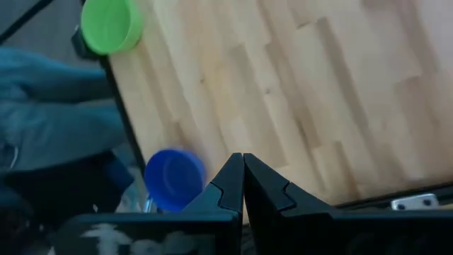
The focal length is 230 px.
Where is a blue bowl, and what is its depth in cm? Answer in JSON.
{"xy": [175, 171], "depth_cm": 45.2}
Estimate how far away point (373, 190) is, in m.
0.34
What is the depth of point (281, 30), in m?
0.36
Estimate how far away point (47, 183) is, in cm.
82.4
